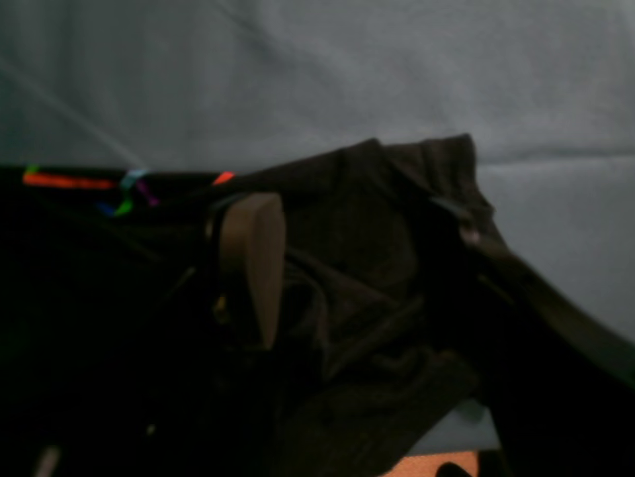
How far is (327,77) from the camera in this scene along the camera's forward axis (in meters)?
0.257

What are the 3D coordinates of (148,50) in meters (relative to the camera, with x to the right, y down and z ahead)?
(-0.116, -0.130, 0.260)

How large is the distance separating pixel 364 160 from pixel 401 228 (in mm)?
48

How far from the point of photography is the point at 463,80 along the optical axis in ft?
0.845

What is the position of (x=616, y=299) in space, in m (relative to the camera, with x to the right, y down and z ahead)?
(0.197, 0.040, 0.221)

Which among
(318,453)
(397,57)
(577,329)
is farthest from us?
(397,57)

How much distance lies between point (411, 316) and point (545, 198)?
13.1 centimetres

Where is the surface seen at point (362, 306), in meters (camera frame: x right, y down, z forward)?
(0.026, 0.038, 0.203)

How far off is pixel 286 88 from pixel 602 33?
25.8cm

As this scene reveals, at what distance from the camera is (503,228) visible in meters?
0.232

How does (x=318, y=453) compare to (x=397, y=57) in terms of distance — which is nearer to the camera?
(x=318, y=453)

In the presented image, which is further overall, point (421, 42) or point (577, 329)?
point (421, 42)

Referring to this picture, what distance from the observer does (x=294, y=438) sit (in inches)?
7.51

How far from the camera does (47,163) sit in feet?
0.787

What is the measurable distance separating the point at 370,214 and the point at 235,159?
9.6 cm

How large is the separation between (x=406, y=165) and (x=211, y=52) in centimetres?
16.0

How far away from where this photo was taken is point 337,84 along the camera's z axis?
25.6 cm

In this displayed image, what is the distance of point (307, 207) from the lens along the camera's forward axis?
0.719ft

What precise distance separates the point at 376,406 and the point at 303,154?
0.160 m

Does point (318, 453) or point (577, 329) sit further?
point (318, 453)

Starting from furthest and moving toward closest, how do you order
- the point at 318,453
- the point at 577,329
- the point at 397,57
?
the point at 397,57 → the point at 318,453 → the point at 577,329

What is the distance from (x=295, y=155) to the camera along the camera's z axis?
9.57 inches

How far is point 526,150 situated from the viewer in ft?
0.803
